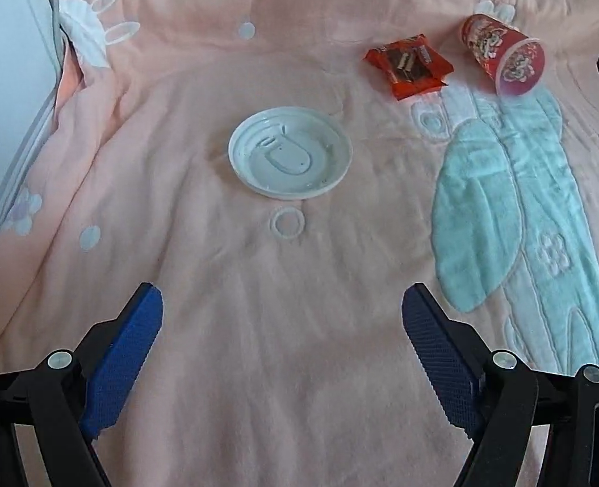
> Does the point at column 163, row 188 appear deeper in the image than the point at column 357, row 44? Answer yes or no.
no
> Does the point at column 225, row 215 appear deeper in the image than the point at column 121, row 295? Answer yes or no.
yes
> Does the point at column 494, row 63 appear deeper in the image than the point at column 235, row 212? Answer yes or no.
yes
